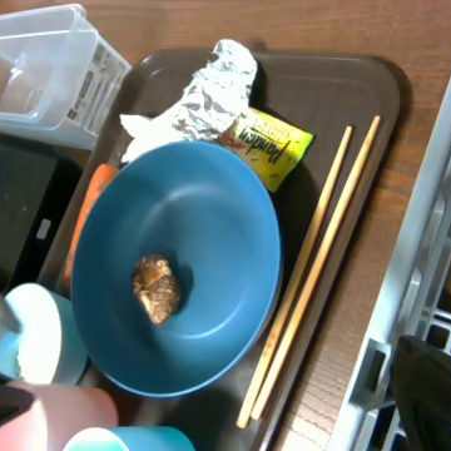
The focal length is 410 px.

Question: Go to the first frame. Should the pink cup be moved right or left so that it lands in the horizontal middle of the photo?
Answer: Right

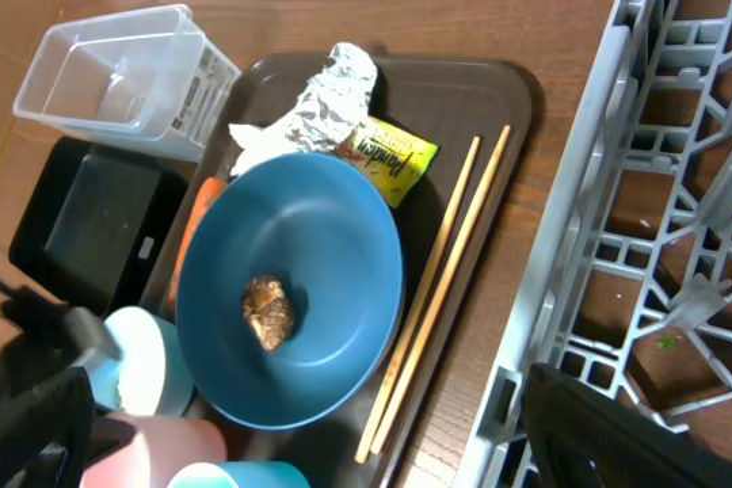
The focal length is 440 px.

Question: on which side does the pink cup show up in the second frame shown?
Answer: Left

